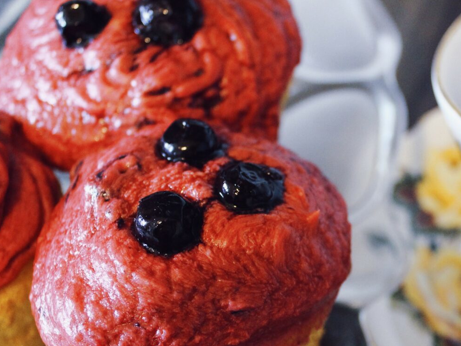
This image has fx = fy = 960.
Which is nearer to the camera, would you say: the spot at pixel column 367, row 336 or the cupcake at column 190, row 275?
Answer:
The cupcake at column 190, row 275.
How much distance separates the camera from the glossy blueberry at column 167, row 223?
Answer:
18.8 centimetres.
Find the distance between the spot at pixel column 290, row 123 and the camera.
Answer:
30.2 centimetres.
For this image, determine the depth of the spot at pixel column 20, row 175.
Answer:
22.3 centimetres.
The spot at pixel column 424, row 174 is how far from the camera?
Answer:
29.2 centimetres.
